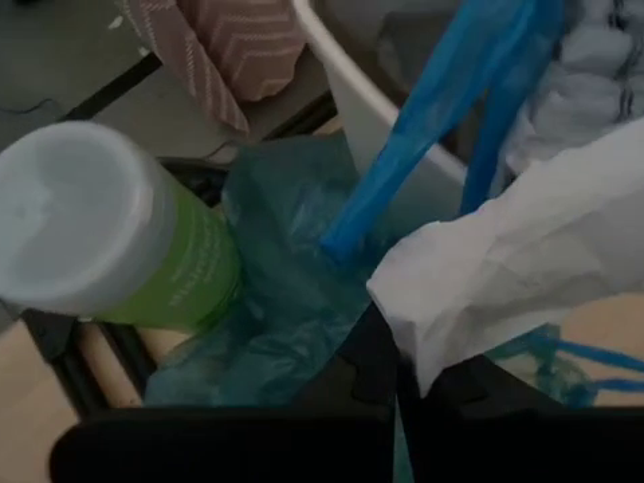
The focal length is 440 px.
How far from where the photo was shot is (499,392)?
6.0 cm

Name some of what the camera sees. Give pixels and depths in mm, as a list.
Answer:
- white sheet [584, 228]: 75 mm

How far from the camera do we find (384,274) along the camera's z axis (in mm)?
90

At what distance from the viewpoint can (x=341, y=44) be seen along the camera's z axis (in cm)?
16.0

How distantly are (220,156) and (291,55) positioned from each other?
352 millimetres

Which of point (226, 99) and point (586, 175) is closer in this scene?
point (586, 175)

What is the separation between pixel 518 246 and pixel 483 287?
0.01 m

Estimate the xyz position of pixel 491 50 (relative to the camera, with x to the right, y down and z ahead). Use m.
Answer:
(0.042, -0.047, 0.104)

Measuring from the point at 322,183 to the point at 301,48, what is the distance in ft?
3.40

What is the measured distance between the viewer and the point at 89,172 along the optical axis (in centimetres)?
24.8

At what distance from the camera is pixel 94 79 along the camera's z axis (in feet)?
4.80

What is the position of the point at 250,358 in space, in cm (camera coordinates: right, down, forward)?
(-5.2, 8.6, 32.4)

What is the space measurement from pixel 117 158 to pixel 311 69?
1161 millimetres

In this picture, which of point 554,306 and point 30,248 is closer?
point 554,306

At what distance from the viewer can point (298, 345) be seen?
312mm

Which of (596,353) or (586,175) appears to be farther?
(596,353)

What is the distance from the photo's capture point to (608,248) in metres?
0.08

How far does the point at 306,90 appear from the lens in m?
1.29
